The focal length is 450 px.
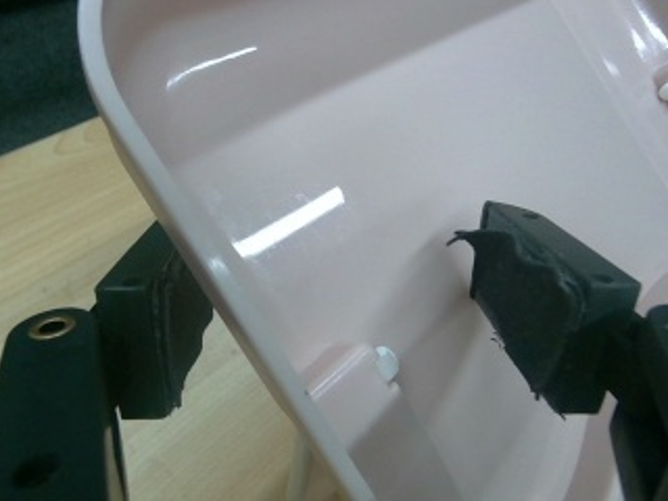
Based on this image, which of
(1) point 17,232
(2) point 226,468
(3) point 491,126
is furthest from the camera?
(1) point 17,232

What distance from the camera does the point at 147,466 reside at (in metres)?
0.191

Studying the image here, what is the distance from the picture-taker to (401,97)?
0.399ft

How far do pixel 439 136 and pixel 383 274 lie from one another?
0.044 metres

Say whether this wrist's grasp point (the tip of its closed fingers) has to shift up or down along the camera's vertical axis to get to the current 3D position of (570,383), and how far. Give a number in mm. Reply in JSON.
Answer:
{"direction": "down", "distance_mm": 26}

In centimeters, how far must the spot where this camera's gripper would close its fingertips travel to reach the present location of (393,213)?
1.5

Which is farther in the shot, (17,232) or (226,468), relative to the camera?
(17,232)

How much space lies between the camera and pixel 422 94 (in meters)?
0.125

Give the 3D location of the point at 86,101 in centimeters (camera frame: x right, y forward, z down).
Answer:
(-68.0, 121.1, -41.0)

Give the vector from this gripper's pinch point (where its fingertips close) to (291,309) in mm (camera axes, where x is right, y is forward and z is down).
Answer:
(-10, -8, 18)

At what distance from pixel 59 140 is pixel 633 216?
1.024 feet

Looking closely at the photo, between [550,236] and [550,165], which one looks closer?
[550,236]

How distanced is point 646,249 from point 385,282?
11.3cm

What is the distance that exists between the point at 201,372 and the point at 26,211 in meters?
0.141

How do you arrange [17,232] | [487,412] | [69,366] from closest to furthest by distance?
[69,366] < [487,412] < [17,232]

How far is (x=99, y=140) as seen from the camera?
0.289 m

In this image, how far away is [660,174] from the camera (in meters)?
0.173

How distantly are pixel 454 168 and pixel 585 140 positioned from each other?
0.066 metres

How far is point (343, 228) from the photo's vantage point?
10.5cm

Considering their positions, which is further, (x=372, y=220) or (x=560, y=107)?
(x=560, y=107)

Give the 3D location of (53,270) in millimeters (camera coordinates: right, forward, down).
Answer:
(-149, 233, 11)

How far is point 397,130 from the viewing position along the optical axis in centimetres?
11.8

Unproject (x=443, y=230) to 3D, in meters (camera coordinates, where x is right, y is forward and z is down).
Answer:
(0.028, 0.117, -0.005)

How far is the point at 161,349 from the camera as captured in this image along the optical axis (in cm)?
7.3

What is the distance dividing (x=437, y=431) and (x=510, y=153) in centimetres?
8.4

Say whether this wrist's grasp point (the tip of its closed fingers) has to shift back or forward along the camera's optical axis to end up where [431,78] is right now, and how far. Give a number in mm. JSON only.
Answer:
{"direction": "forward", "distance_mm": 20}

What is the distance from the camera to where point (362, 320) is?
0.340ft
